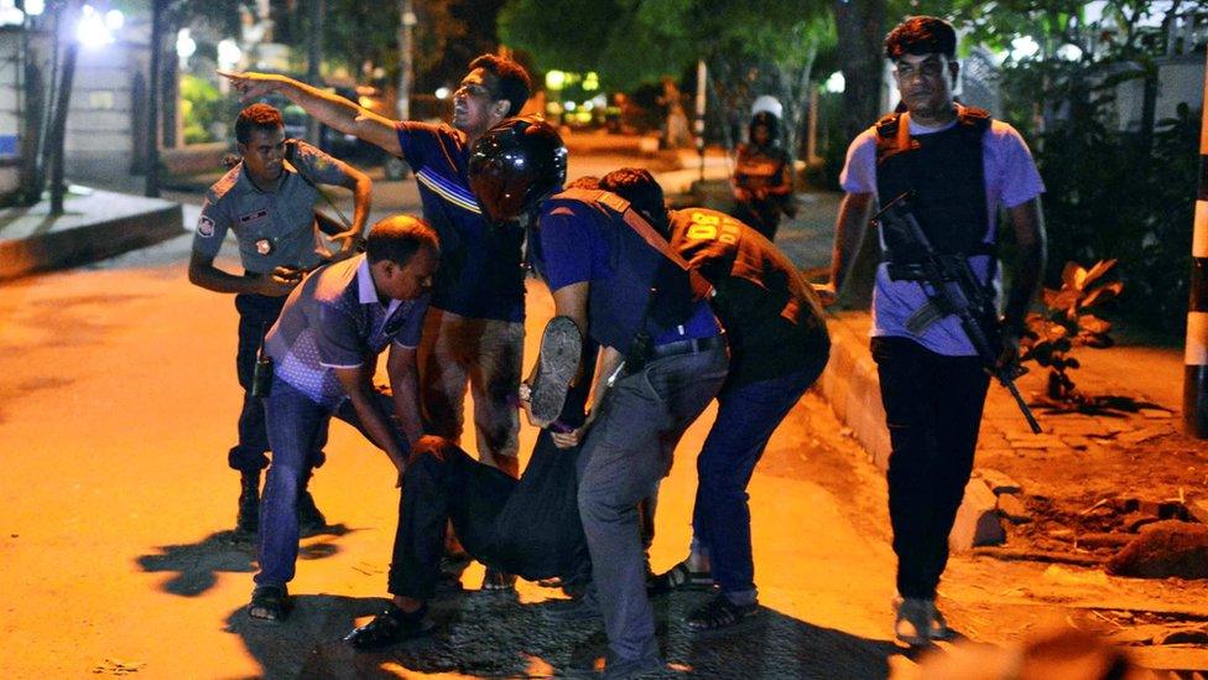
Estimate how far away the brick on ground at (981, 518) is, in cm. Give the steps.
Edge pixels: (977, 477), (977, 547)
Real size ≈ 27.5 cm
Apparent size = 547 − 477 = 70 px
Focal length ≈ 1610 px
Depth = focal length × real size / apparent size = 1610 × 27.5 / 70 = 632.5 cm
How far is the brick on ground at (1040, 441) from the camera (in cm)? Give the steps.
Edge pixels: (1008, 442), (1064, 443)
Real size ≈ 26.6 cm
Apparent size = √((1064 − 1008)² + (443 − 442)²) = 56 px
Depth = focal length × real size / apparent size = 1610 × 26.6 / 56 = 764.8 cm
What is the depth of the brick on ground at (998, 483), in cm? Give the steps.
Edge pixels: (975, 471), (1021, 493)
Real size ≈ 21.3 cm
Apparent size = √((1021 − 975)² + (493 − 471)²) = 51 px
Depth = focal length × real size / apparent size = 1610 × 21.3 / 51 = 672.4 cm
